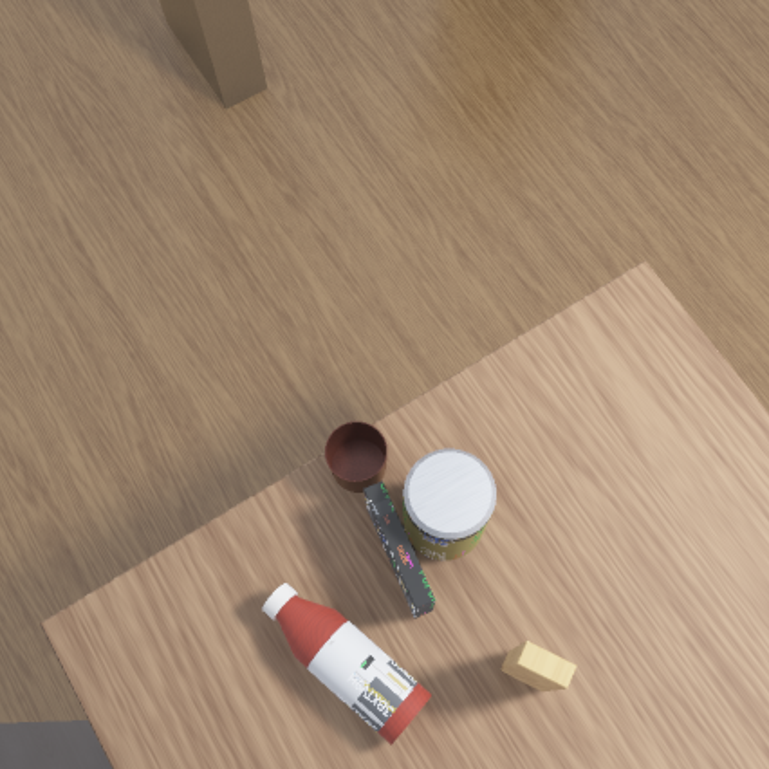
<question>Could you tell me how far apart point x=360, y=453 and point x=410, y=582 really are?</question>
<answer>~15.6cm.</answer>
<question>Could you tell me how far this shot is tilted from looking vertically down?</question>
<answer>~21°.</answer>
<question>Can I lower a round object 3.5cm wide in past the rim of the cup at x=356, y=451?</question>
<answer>Yes.</answer>
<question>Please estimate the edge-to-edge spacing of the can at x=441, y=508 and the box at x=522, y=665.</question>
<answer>~9.1cm.</answer>
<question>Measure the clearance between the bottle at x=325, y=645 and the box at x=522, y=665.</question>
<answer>~6.3cm.</answer>
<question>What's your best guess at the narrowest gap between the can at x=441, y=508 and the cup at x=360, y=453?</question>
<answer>~3.0cm.</answer>
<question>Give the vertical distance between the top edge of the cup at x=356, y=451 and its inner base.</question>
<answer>~4.3cm.</answer>
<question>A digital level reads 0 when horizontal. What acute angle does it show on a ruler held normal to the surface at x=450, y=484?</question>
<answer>~90°.</answer>
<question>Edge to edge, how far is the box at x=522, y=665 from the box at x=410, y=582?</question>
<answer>~7.5cm.</answer>
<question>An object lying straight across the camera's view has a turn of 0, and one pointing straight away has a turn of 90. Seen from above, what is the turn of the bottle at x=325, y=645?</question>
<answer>~41°.</answer>
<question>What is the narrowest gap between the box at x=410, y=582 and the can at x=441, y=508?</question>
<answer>~0.6cm.</answer>
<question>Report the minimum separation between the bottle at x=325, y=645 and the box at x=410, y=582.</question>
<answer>~4.0cm.</answer>
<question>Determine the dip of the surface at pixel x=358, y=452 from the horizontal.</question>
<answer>~0°.</answer>
